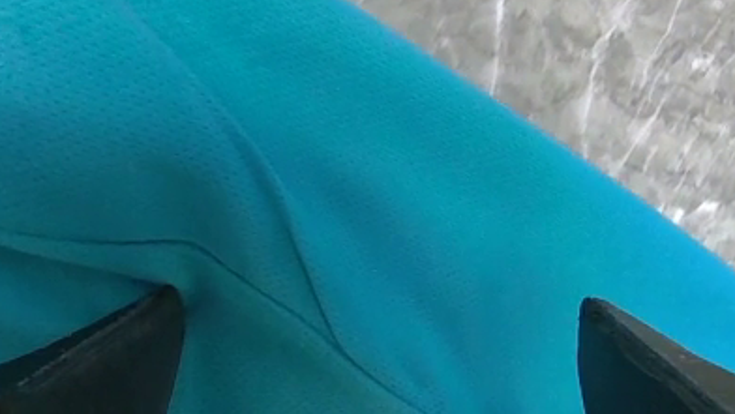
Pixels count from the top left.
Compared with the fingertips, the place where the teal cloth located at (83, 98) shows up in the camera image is higher.
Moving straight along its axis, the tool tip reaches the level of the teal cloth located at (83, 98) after 2.3 centimetres.
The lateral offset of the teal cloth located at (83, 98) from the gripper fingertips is 5.5 centimetres to the left.
